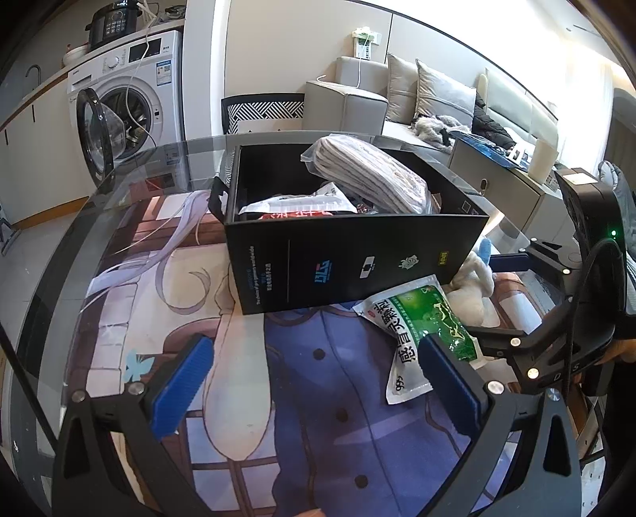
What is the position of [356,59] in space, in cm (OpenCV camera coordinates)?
(24.3, -124.8, 108.2)

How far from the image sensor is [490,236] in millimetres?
270

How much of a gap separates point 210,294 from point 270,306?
0.159ft

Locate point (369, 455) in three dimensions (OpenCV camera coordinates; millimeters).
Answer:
(29, 103, 100)

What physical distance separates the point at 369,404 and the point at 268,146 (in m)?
0.209

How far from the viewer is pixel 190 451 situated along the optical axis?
8.9 centimetres

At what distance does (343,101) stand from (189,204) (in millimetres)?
785

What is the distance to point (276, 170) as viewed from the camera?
20.9 centimetres

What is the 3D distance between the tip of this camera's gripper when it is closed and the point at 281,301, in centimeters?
3.5

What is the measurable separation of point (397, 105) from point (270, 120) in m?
0.813

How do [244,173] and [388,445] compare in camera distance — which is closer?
[388,445]

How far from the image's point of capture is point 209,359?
10.2 cm

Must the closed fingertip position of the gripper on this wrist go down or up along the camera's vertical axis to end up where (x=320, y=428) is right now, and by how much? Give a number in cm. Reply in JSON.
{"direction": "down", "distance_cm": 5.4}

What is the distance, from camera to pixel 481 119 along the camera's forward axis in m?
1.173

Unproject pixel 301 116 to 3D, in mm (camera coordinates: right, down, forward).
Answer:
(-99, -980, 1408)

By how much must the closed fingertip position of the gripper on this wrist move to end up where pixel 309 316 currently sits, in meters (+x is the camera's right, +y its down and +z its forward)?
(-0.004, 0.000, 0.032)

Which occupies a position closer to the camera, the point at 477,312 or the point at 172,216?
the point at 477,312

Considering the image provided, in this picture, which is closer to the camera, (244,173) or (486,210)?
(244,173)

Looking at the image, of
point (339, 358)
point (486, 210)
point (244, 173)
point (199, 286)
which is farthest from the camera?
point (486, 210)

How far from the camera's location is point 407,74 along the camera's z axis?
1.045 meters

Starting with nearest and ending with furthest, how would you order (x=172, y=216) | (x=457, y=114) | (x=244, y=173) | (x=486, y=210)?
(x=244, y=173) → (x=172, y=216) → (x=486, y=210) → (x=457, y=114)

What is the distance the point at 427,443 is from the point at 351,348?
8.0 centimetres

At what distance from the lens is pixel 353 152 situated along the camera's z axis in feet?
0.519

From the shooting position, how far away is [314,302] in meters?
0.166

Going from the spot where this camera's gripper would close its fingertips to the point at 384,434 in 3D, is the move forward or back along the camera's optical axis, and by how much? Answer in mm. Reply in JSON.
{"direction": "back", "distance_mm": 22}

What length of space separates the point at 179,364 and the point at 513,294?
287 mm

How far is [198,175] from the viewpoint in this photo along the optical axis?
12.09 inches
